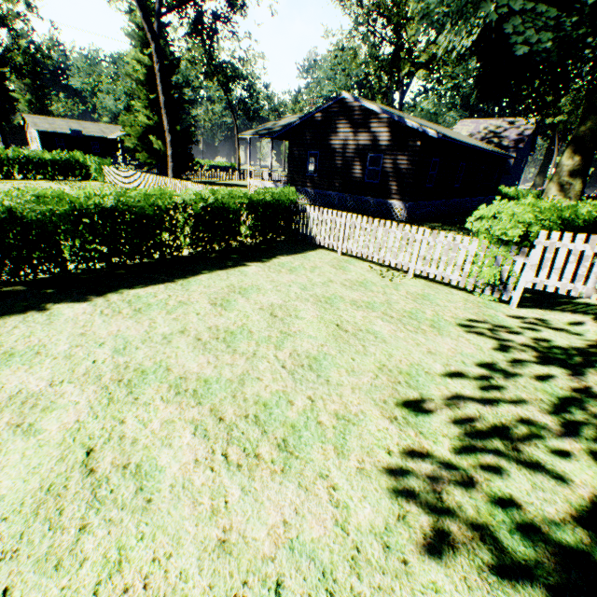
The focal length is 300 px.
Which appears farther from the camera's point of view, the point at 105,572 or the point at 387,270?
the point at 387,270

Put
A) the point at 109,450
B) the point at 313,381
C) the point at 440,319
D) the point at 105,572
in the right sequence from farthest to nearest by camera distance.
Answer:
the point at 440,319 > the point at 313,381 > the point at 109,450 > the point at 105,572

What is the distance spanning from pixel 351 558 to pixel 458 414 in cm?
223

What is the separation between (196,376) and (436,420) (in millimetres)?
3120

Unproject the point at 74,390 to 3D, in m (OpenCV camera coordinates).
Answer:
(-2.75, 1.13, 3.66)

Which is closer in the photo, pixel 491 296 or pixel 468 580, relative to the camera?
pixel 468 580

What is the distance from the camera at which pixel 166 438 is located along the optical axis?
313 centimetres

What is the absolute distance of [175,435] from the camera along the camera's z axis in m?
3.18

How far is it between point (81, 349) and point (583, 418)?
6.94m

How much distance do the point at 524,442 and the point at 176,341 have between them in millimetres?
4824

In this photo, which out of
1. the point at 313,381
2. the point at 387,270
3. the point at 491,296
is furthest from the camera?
the point at 387,270

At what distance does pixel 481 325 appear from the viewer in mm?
6062

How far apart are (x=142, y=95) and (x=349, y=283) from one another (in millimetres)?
29066

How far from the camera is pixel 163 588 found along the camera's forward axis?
6.75ft

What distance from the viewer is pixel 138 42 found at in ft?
84.4

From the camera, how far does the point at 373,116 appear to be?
17438 millimetres

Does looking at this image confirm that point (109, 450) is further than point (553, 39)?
No

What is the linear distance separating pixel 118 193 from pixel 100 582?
752 cm

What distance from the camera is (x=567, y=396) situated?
13.8ft

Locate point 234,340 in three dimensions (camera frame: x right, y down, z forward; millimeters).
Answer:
(-1049, 697, 4902)

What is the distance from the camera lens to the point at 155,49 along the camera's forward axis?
16.9 meters

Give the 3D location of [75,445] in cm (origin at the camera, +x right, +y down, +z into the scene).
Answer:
(-224, 147, 299)

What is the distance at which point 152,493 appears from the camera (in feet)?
8.59
